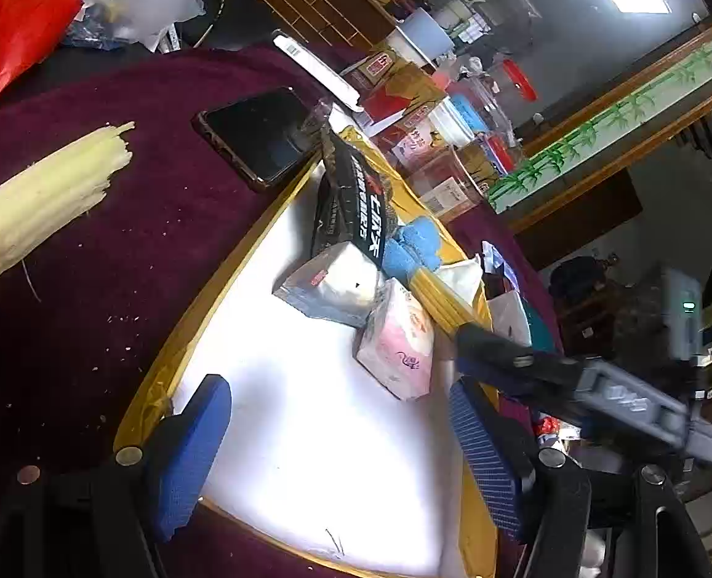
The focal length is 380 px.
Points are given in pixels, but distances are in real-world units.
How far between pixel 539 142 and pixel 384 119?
106.6 cm

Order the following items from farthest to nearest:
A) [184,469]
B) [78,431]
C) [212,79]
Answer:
[212,79], [78,431], [184,469]

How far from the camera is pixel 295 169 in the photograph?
0.285 m

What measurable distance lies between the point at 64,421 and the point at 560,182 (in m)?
1.657

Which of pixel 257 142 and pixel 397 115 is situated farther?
pixel 397 115

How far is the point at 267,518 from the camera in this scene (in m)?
0.144

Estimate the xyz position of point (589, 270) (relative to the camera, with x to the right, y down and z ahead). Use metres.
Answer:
(2.127, -0.156, 2.963)

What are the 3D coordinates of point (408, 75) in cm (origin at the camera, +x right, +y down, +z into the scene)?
(6.6, -25.7, 40.1)

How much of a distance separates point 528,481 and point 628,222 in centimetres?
559.6

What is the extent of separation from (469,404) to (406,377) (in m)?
0.138

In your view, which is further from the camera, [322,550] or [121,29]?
[121,29]

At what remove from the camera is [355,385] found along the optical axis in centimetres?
23.0

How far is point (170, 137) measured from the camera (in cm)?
20.1

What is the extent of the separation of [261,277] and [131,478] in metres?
0.155

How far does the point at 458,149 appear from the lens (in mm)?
444

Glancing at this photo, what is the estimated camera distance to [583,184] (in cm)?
126.1

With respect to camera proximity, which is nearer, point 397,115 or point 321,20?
point 397,115

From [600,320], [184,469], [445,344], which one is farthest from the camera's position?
[600,320]

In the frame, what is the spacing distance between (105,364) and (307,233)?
16.5 centimetres

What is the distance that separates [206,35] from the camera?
2.595 ft

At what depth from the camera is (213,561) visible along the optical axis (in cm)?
11.6

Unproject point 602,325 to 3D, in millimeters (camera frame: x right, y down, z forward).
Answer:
(2431, 372, 3141)

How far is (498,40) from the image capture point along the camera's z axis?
44.42 inches
